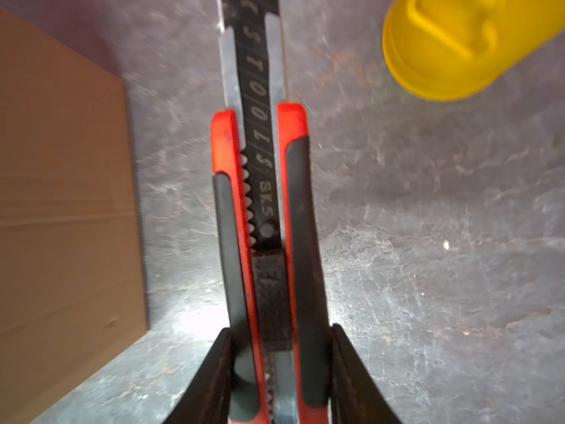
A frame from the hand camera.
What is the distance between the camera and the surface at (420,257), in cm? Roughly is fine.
19
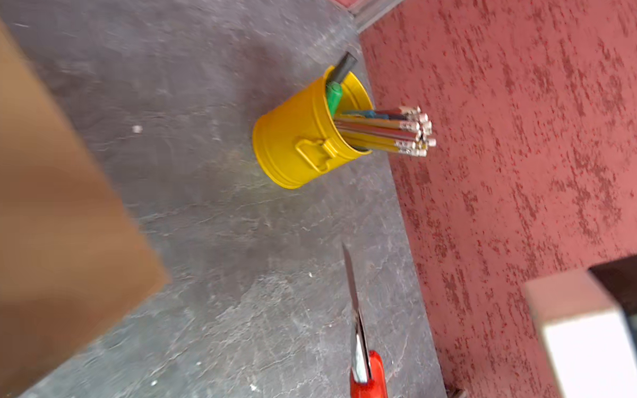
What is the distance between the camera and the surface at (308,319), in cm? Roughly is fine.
41
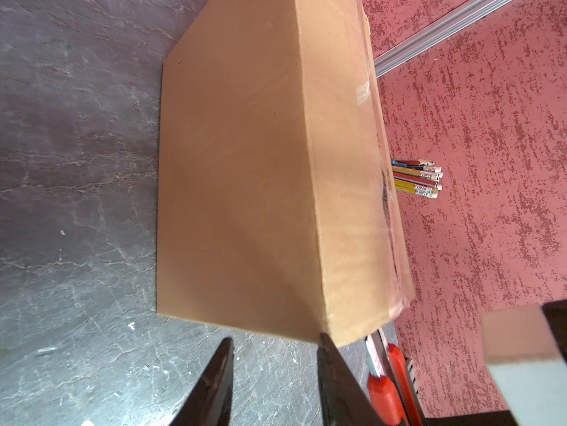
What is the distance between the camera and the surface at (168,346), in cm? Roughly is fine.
20
